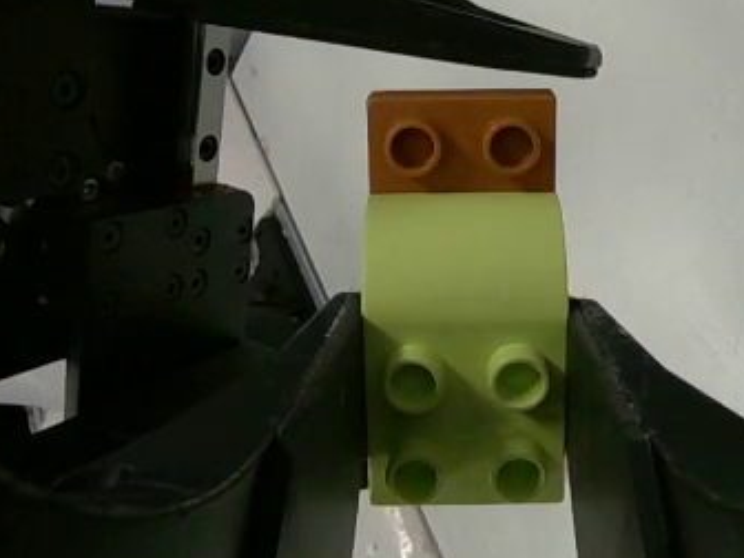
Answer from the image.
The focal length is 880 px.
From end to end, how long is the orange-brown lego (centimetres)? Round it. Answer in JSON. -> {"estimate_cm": 3}
